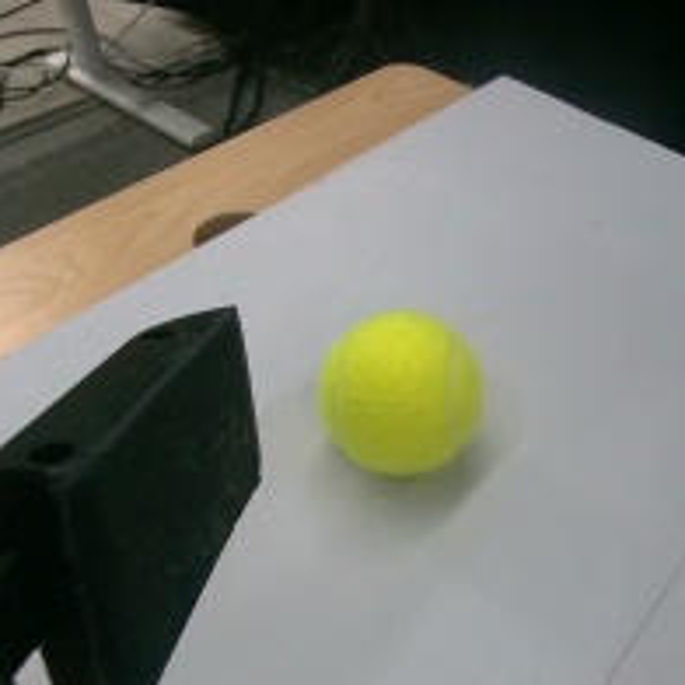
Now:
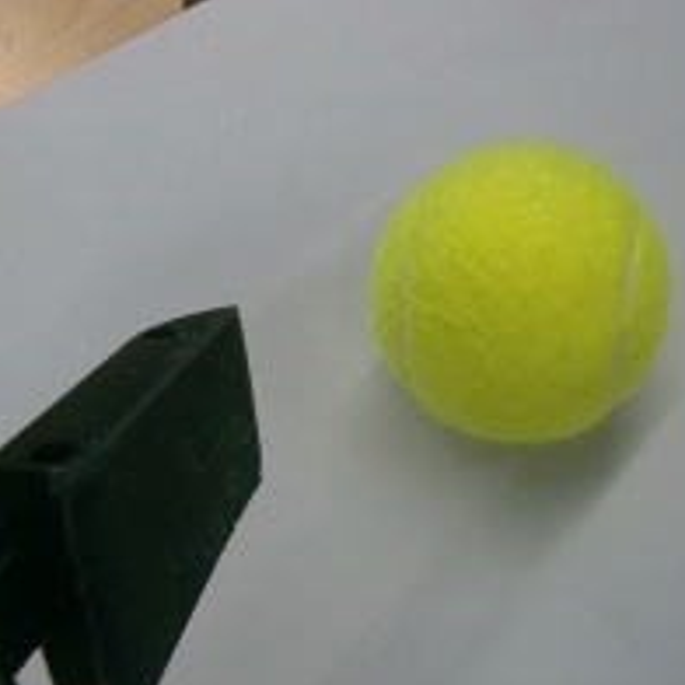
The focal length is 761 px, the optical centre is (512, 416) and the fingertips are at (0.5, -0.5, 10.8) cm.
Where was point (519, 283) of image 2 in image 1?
[392, 377]
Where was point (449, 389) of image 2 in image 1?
[361, 438]
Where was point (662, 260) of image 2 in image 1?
[474, 367]
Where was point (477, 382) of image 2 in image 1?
[375, 433]
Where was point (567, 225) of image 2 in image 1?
[417, 347]
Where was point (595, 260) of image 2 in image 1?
[432, 363]
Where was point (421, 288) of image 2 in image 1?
[343, 384]
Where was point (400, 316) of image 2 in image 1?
[333, 401]
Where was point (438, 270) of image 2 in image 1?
[351, 374]
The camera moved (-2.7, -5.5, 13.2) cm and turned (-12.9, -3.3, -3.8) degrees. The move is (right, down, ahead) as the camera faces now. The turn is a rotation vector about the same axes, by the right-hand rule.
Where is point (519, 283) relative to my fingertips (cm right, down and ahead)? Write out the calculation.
Same point in image 1: (392, 377)
Lens distortion: small
With the camera's turn undone = (392, 377) rotated by (12.9, 3.3, 3.8) degrees = (442, 194)
Parallax in y = 194 - 283 = -89 px
Pixels from centre = 194 - 416 = -222 px
Depth = (focal length * move down - pixels from centre * move ahead) / parallax = (761 * (-5.5) - (-222) * 13.2) / (-89) = (-4185.5 - (-2930.4)) / (-89) = -1255.1 / (-89) = 14.1 cm
Right of the camera = (x - centre x) * depth / focal length = (519 - 512) * 14.1 / 761 = 0.1 cm
Down from the camera = (y - centre y) * depth / focal length = (283 - 416) * 14.1 / 761 = -2.5 cm
From the fingertips = (right, down, depth) - fingertips = (0.1, -2.5, 14.1) - (0.5, -0.5, 10.8) = (-0.4, -2.0, 3.3) cm
Would closing now pinch that exact spot? no
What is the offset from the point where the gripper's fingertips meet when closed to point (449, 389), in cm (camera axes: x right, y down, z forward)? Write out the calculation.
Same point in image 1: (361, 438)
Lens distortion: small
With the camera's turn undone = (361, 438) rotated by (12.9, 3.3, 3.8) degrees = (408, 257)
Parallax in y = 257 - 389 = -132 px
Pixels from centre = 257 - 416 = -159 px
Depth = (focal length * move down - pixels from centre * move ahead) / parallax = (761 * (-5.5) - (-159) * 13.2) / (-132) = (-4185.5 - (-2098.8)) / (-132) = -2086.7 / (-132) = 15.8 cm
Right of the camera = (x - centre x) * depth / focal length = (449 - 512) * 15.8 / 761 = -1.3 cm
Down from the camera = (y - centre y) * depth / focal length = (389 - 416) * 15.8 / 761 = -0.6 cm
From the fingertips = (right, down, depth) - fingertips = (-1.3, -0.6, 15.8) - (0.5, -0.5, 10.8) = (-1.8, -0.1, 5.0) cm
Would closing now pinch that exact spot? no
